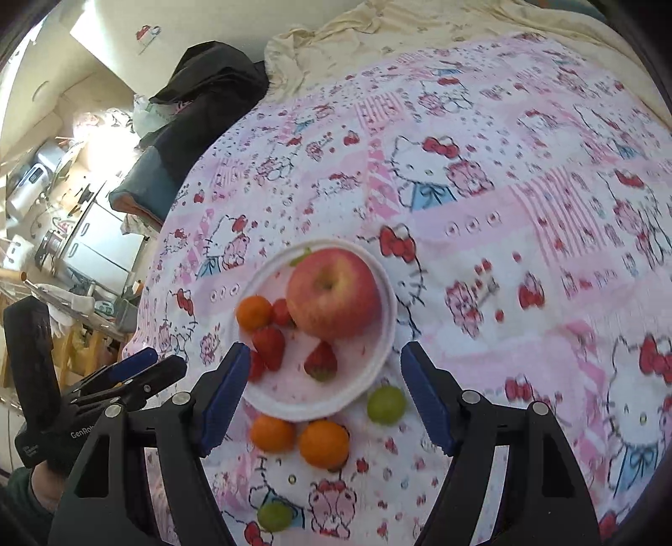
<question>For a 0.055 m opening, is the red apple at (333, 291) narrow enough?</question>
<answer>Nope.</answer>
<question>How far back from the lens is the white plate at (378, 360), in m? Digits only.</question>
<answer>0.207</answer>
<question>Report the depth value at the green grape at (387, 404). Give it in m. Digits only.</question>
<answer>0.180</answer>
